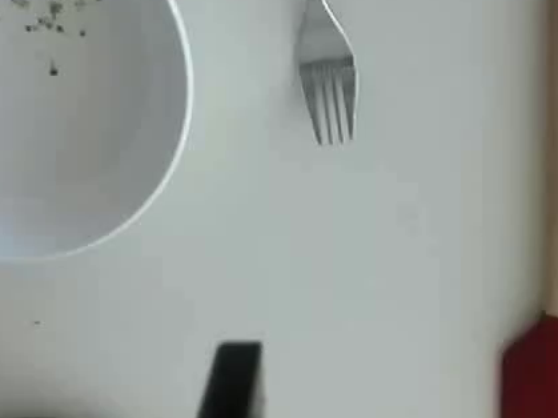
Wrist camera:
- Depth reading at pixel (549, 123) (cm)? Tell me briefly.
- Around 48.4 cm.
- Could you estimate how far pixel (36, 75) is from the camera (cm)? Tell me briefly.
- The depth is 48.5 cm.
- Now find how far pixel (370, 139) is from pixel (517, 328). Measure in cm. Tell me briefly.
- I'd say 13.4 cm.
